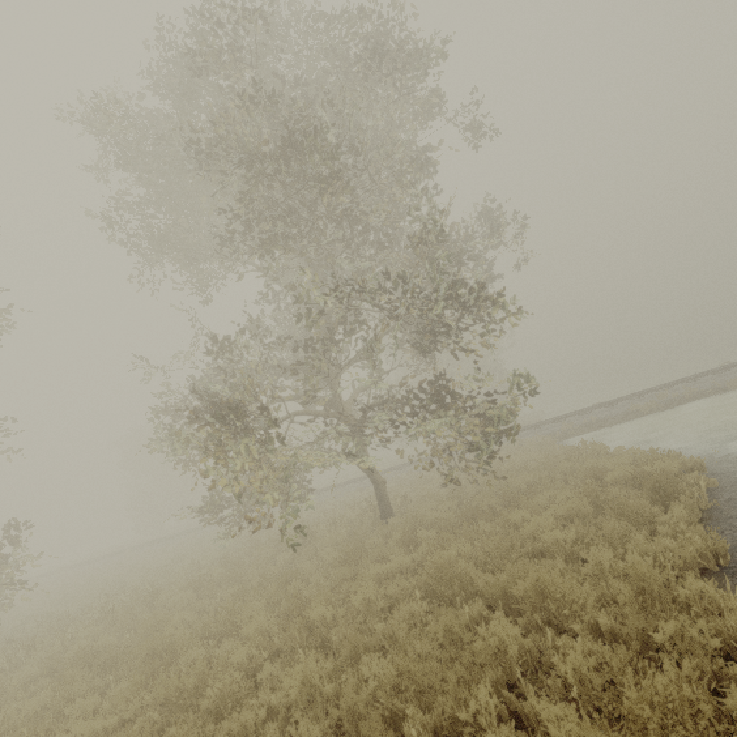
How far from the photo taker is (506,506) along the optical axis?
10351 millimetres

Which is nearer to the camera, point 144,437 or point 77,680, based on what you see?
point 77,680

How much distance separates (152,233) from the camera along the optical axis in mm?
12841

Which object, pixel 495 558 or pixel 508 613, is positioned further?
pixel 495 558

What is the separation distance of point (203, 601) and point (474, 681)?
824 centimetres

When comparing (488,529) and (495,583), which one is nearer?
(495,583)

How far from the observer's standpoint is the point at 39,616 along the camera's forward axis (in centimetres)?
1421

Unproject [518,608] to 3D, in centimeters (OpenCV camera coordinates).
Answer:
(200, 324, 556)

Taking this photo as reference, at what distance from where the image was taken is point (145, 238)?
14870 millimetres

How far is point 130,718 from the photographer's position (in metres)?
5.47

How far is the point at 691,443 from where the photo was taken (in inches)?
497

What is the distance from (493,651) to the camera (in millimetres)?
4189

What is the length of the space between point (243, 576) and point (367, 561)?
15.4 feet

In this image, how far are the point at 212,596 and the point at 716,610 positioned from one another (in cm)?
1061

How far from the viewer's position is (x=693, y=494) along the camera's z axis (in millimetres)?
7626

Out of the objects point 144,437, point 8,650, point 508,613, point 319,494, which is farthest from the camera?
point 144,437

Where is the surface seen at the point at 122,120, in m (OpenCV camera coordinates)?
(-6.57, -6.54, 11.15)

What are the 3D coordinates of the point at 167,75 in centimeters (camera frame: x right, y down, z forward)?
(-662, -958, 1390)

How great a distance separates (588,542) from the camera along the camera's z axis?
22.6 feet

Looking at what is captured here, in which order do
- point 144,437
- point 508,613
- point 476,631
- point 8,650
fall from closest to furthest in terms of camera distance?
1. point 476,631
2. point 508,613
3. point 8,650
4. point 144,437

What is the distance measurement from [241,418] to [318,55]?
1060 centimetres

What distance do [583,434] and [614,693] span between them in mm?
20216

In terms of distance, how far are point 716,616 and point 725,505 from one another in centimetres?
416
